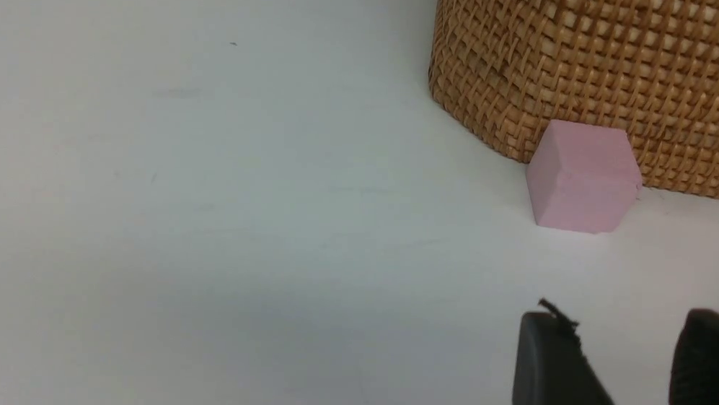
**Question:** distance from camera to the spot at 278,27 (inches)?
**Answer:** Approximately 15.5 inches.

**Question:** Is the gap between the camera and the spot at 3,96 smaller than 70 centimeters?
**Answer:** Yes.

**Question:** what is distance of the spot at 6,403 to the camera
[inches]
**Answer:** Approximately 8.4 inches.

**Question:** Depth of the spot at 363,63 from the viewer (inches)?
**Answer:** Approximately 15.1 inches.

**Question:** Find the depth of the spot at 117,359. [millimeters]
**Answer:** Approximately 230 millimeters.

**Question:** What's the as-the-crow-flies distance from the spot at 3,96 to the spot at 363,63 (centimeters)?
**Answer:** Approximately 18.8 centimeters.

